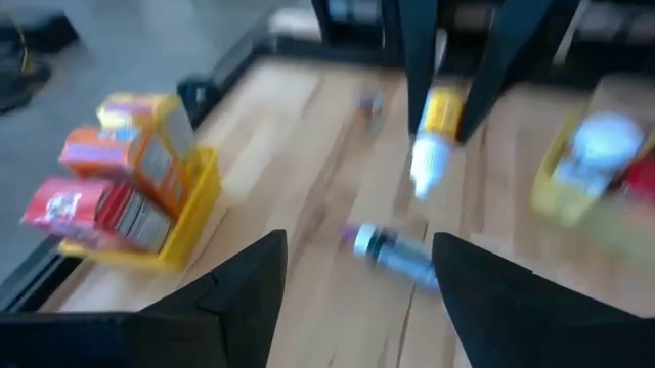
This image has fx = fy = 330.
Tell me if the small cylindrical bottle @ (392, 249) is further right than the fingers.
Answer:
Yes.
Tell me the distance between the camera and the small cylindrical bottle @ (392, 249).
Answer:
315 millimeters.
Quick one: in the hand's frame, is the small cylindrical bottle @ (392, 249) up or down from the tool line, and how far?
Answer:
108 millimeters down.
